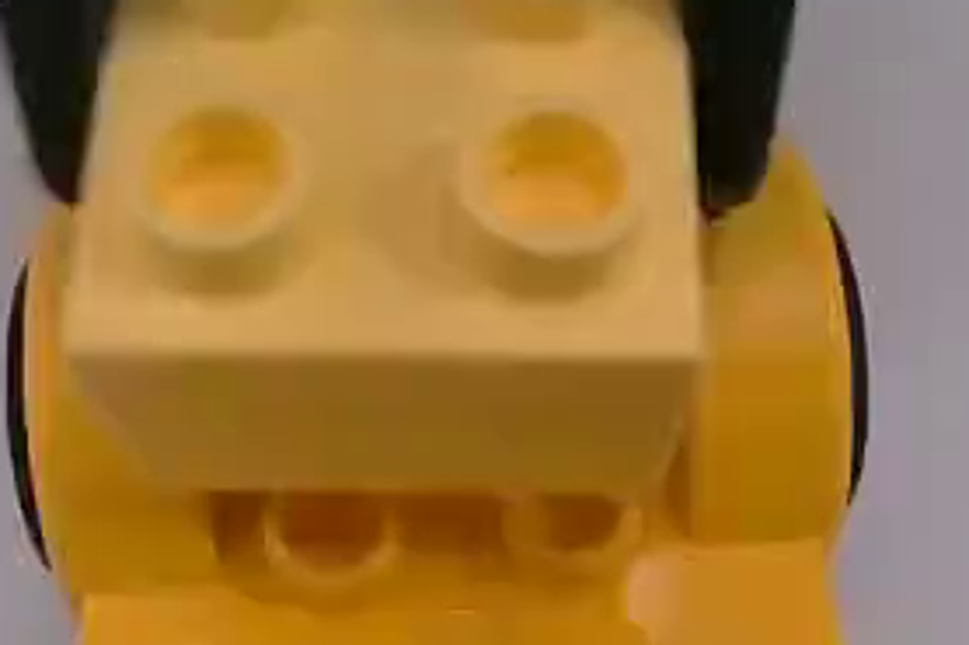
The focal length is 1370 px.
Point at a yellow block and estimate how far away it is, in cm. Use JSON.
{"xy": [385, 231], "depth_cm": 7.1}
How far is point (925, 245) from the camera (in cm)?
13.5
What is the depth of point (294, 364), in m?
0.069
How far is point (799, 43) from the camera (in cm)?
14.8
